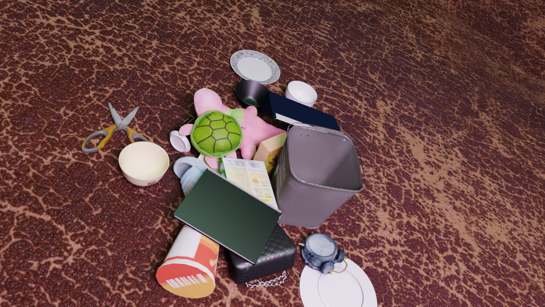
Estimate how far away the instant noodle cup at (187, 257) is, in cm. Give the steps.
Edges: (208, 237), (174, 294)
Actual size ~ 14.5 cm
Apparent size = sqrt((208 - 174)**2 + (294 - 237)**2) = 66 px
Focal length ~ 390 px
Depth = focal length * actual size / apparent size = 390 * 14.5 / 66 = 85.7 cm
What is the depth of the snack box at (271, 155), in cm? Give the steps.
Edges: (285, 132), (267, 172)
Actual size ~ 12.5 cm
Apparent size = sqrt((285 - 267)**2 + (172 - 132)**2) = 44 px
Depth = focal length * actual size / apparent size = 390 * 12.5 / 44 = 110.8 cm
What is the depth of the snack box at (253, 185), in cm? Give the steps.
Edges: (219, 171), (280, 210)
Actual size ~ 18.1 cm
Apparent size = sqrt((280 - 219)**2 + (210 - 171)**2) = 72 px
Depth = focal length * actual size / apparent size = 390 * 18.1 / 72 = 98.0 cm
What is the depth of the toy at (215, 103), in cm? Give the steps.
Edges: (203, 88), (216, 169)
Actual size ~ 22.0 cm
Apparent size = sqrt((216 - 203)**2 + (169 - 88)**2) = 82 px
Depth = focal length * actual size / apparent size = 390 * 22.0 / 82 = 104.6 cm
